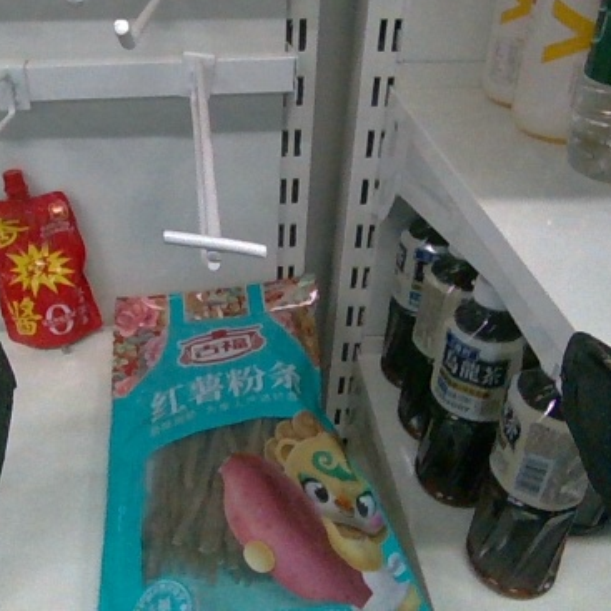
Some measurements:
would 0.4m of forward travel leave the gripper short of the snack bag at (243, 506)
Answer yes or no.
no
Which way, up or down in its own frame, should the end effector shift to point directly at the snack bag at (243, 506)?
down
